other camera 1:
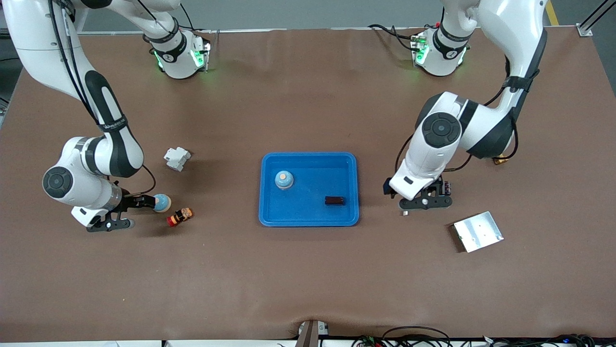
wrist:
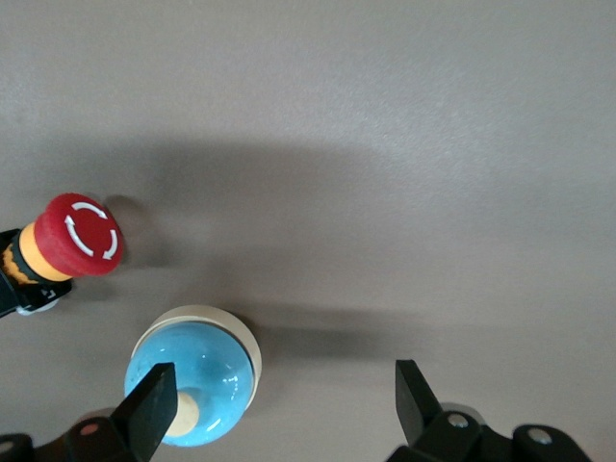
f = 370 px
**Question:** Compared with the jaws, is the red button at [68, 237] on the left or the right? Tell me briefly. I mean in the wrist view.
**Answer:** The red button at [68, 237] lies to the gripper's left.

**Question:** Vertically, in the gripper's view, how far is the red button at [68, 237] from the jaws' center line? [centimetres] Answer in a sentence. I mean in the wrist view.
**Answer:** To line the gripper up with the red button at [68, 237] in its own frame, it must move 5.9 cm up.

